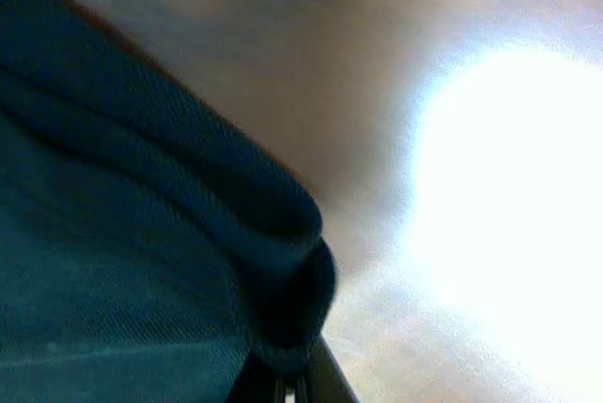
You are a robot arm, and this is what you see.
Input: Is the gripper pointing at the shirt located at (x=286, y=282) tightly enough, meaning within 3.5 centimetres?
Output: Yep.
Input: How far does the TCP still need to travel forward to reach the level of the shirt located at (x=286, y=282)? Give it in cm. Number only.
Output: 0.7
